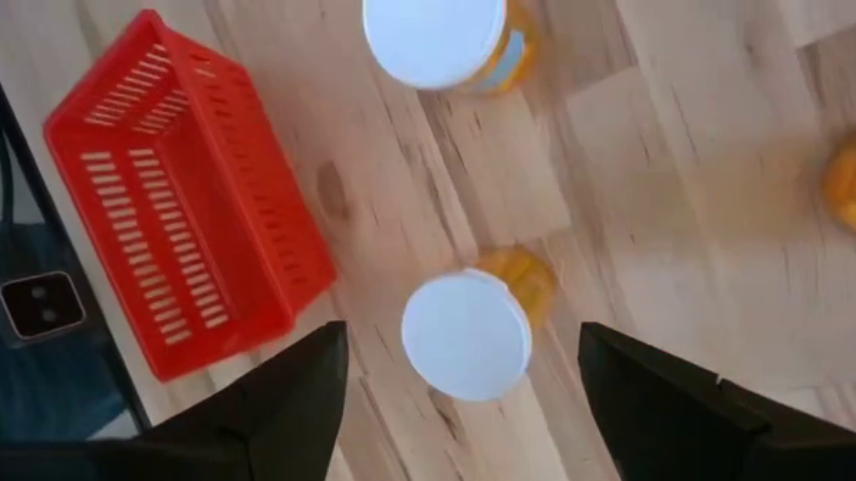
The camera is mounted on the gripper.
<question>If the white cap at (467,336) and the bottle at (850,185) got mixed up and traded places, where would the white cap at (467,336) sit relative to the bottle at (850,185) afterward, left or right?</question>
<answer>right</answer>
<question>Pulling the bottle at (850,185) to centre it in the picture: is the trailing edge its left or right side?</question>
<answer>right</answer>
